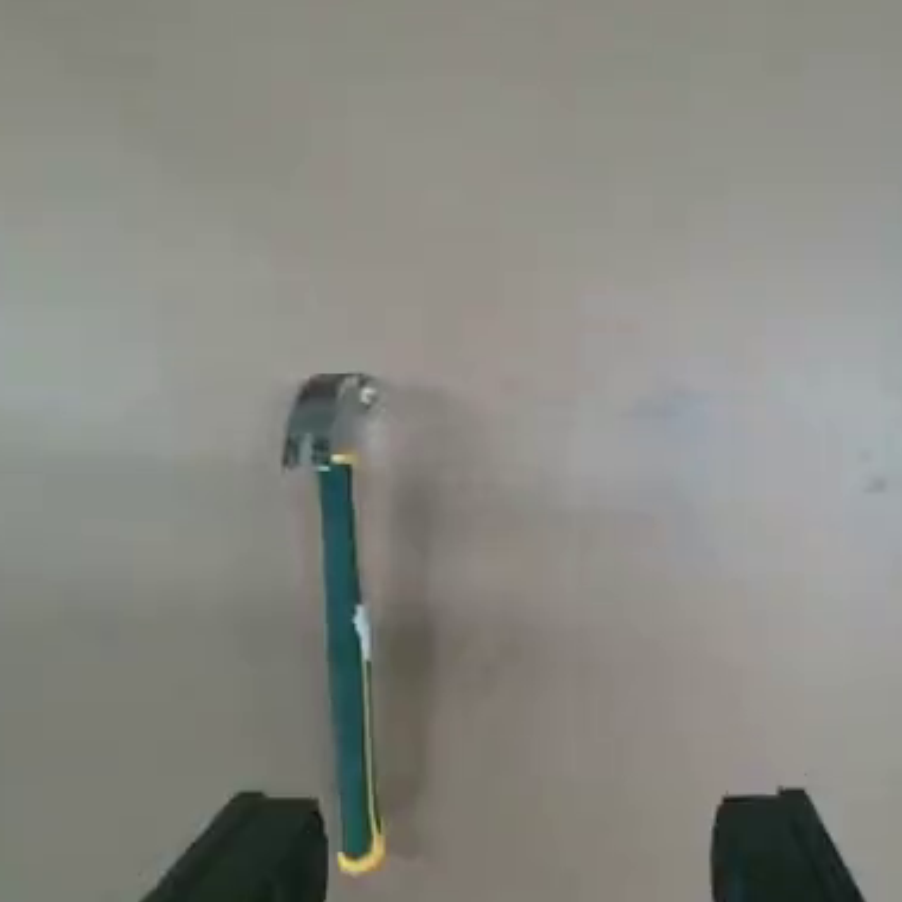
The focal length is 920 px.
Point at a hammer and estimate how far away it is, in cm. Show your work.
Location: (329, 408)
Opposite edges: (330, 374), (336, 783)
Span in the image = √((336 − 330)² + (783 − 374)²) = 409 px
True span ≈ 24.0 cm
Distance from the camera = focal length × true span / span in the image = 920 × 24.0 / 409 = 54.0 cm
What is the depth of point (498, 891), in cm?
54.7
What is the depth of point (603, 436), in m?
0.53
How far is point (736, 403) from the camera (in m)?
0.52
